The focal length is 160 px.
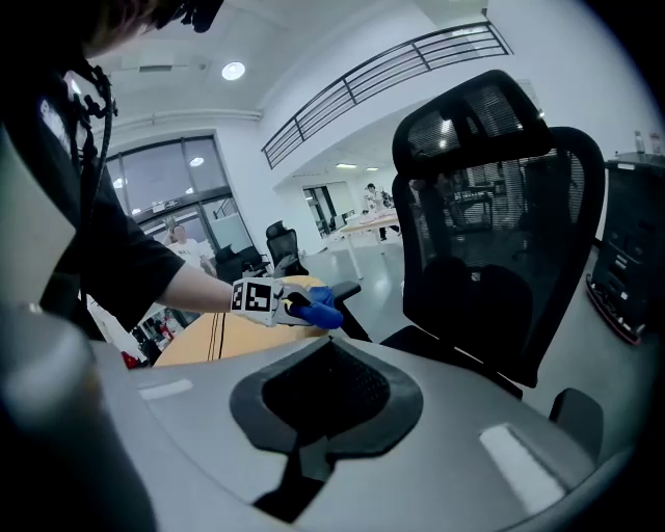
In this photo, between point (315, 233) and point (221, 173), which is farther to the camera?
point (315, 233)

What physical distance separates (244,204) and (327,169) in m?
2.814

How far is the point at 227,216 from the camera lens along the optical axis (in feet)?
12.033

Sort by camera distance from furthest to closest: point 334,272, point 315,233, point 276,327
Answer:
point 315,233, point 334,272, point 276,327

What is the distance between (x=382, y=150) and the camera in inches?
162.29

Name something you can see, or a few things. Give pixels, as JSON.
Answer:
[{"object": "office chair", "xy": [489, 238]}]

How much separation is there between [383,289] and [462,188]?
1.654 m

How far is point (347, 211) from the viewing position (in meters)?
6.561

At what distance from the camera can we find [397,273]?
2038 millimetres

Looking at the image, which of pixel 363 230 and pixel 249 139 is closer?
pixel 363 230

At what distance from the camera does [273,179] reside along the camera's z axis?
429.0 cm

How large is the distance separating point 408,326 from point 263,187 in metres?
4.860

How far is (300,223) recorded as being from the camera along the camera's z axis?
5.097 meters

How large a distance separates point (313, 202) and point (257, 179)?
2.275 meters

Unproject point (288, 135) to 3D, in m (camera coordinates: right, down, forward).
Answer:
(-1.159, -3.266, 3.422)

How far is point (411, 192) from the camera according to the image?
1.370 feet

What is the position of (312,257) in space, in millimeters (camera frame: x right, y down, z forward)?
(-607, -79, 4679)

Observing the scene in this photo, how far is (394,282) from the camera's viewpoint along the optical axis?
1.881 metres
